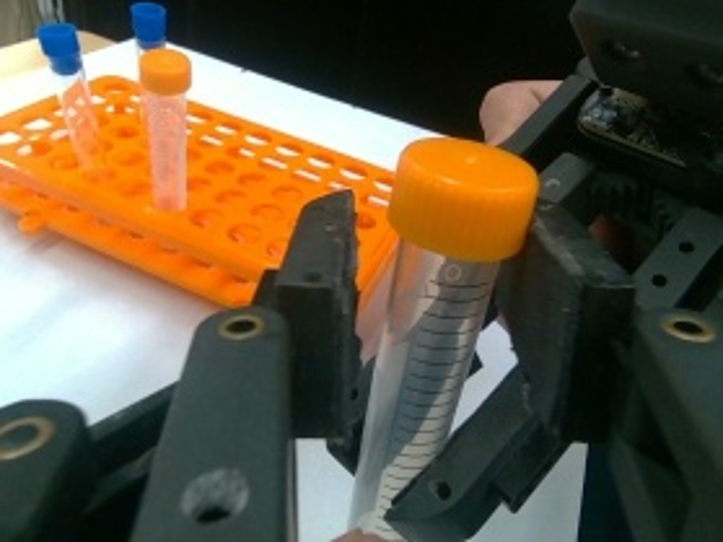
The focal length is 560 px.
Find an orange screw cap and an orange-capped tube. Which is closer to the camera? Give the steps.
Orange screw cap: at (465, 198), depth ≈ 8.0 cm
Orange-capped tube: at (167, 66), depth ≈ 23.2 cm
Comparison: 8.0 < 23.2
Answer: orange screw cap
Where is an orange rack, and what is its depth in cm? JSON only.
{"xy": [208, 247], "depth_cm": 27.3}
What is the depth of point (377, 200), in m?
0.33
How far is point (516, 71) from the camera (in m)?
1.03
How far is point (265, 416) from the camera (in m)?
0.05
